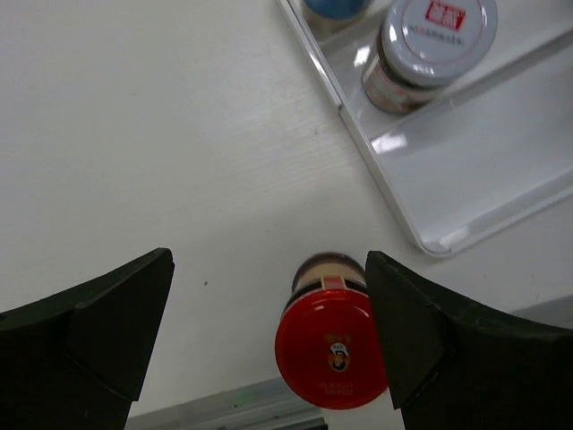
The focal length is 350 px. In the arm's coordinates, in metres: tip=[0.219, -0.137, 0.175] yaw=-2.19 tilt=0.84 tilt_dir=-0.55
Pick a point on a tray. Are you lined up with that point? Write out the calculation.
Tray: pixel (462, 167)
Where the gripper would land if it went straight down: (289, 228)
Error right in the image ≈ 0.146 m
Error up in the image ≈ 0.052 m
Image right, in the arm's axes = (cos(yaw), sin(yaw)) = (cos(-2.19), sin(-2.19)) = (-0.580, -0.814)
Image up, in the arm's axes = (-sin(yaw), cos(yaw)) = (0.814, -0.580)
Move = error right · image right + error up · image up = 0.146 · (-0.580, -0.814) + 0.052 · (0.814, -0.580) = (-0.042, -0.149) m
Goal = tip + move = (0.219, -0.137) + (-0.042, -0.149) = (0.177, -0.286) m
Length of the move = √((-0.042)² + (-0.149)²) = 0.155 m
Lined up (within 0.02 m)? 0.155 ≥ 0.02, so no
